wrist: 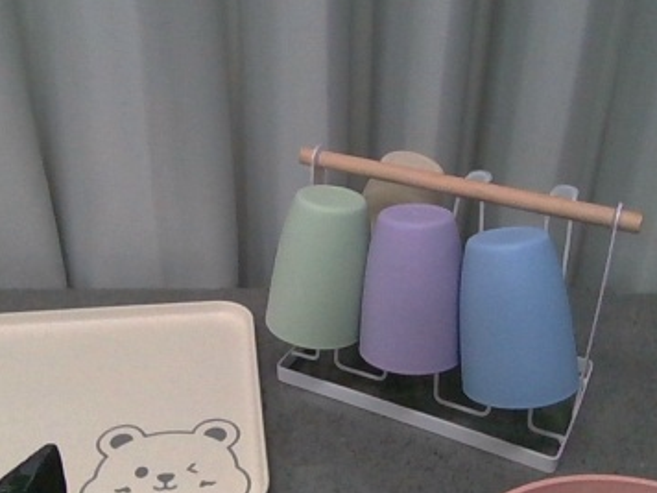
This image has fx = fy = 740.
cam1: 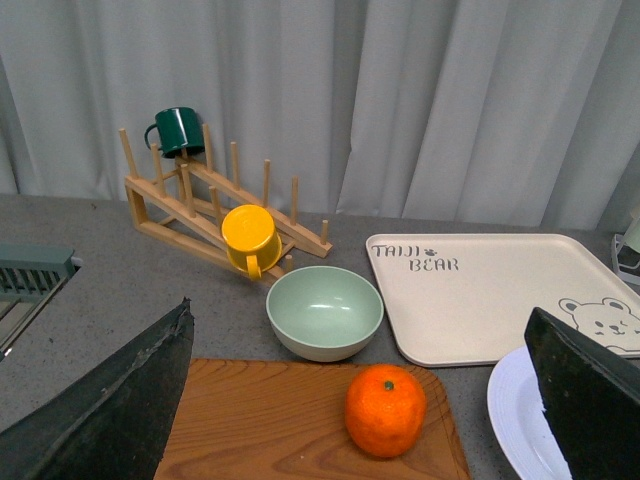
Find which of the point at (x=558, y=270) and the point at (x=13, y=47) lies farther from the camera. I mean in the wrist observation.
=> the point at (x=13, y=47)
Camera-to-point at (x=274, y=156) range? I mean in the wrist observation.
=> ~70.4 centimeters
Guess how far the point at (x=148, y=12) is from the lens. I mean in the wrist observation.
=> ~60.9 centimeters
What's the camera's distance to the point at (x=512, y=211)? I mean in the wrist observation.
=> ~53.7 centimeters
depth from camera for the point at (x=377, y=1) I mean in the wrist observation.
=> ~67.6 centimeters
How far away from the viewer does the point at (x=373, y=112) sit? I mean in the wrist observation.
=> ~72.1 centimeters
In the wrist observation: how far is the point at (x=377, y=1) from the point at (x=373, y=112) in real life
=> ~10.1 centimeters
